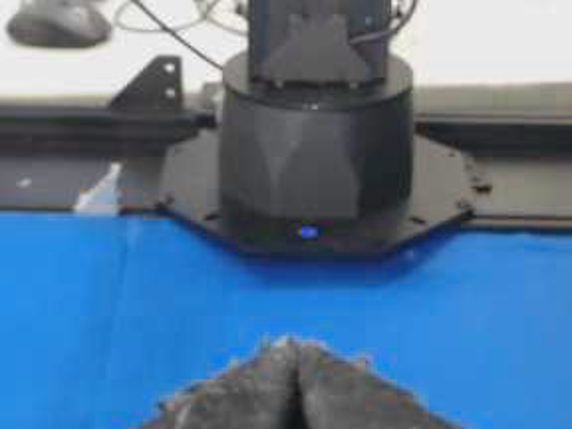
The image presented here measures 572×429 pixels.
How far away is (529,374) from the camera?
70.0 cm

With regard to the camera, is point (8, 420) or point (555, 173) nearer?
point (8, 420)

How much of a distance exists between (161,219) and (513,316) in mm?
249

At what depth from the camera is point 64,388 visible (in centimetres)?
67.8

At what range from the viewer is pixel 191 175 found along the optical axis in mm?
891

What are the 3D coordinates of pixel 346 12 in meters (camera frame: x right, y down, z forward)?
(0.036, -0.119, 0.782)

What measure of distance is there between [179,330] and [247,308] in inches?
1.83

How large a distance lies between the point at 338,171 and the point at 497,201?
0.464ft

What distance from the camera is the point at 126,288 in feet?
2.54

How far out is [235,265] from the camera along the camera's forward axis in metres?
0.81

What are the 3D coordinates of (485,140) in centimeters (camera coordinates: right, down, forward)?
(15.2, -5.6, 99.0)

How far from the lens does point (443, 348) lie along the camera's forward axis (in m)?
0.72

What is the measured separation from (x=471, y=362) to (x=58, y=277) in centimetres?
25.6

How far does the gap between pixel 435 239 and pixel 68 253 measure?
236 mm

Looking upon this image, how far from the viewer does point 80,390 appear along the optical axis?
0.68 meters

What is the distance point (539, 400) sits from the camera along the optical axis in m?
0.68

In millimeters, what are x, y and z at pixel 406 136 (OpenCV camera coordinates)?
(77, -50, 838)

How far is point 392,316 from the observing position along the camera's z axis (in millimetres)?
752

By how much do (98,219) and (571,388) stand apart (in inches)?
13.31
